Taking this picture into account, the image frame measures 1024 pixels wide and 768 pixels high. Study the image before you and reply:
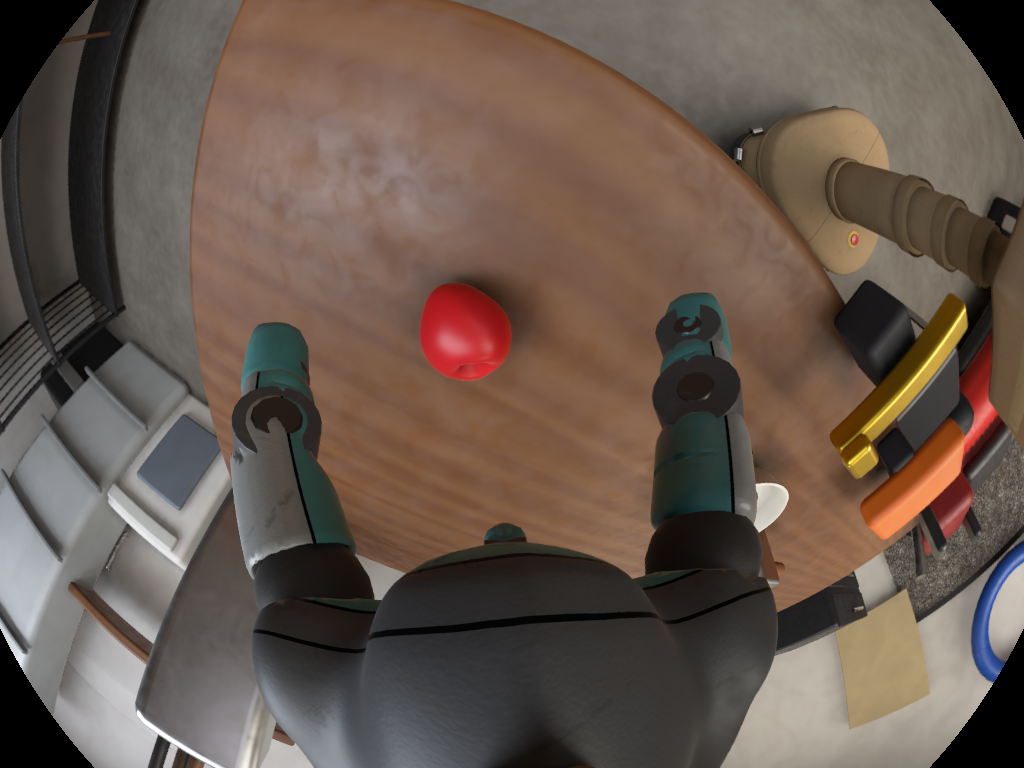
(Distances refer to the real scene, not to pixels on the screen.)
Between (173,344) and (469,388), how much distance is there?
230.9 centimetres

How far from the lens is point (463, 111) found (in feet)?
0.531

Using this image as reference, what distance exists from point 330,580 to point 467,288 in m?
0.190

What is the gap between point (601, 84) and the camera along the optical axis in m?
0.143

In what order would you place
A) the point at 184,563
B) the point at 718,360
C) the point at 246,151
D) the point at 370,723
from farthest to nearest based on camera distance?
the point at 184,563
the point at 246,151
the point at 718,360
the point at 370,723

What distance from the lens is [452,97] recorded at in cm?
15.6

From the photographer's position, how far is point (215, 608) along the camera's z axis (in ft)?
0.890

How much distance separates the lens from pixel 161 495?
1086 mm

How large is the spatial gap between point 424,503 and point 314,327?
0.268 m

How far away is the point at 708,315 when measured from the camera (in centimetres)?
8.8

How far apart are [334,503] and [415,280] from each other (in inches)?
8.09

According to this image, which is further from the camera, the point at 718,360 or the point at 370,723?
the point at 718,360

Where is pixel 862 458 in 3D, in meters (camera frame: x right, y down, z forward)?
(0.270, 0.057, 0.159)

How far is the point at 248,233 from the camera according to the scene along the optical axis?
0.215 m

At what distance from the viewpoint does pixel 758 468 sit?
0.299m

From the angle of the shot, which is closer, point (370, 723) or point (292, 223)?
point (370, 723)

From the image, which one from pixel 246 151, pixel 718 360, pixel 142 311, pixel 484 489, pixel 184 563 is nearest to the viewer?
pixel 718 360

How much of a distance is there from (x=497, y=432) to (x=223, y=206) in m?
0.342

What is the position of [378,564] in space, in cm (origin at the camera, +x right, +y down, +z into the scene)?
(-98.4, 133.0, 214.7)

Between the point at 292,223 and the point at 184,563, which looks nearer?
the point at 292,223

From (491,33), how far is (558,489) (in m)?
0.417

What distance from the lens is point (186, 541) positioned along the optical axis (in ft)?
3.512

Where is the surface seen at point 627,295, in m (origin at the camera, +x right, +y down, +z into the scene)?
(0.082, -0.063, 0.229)
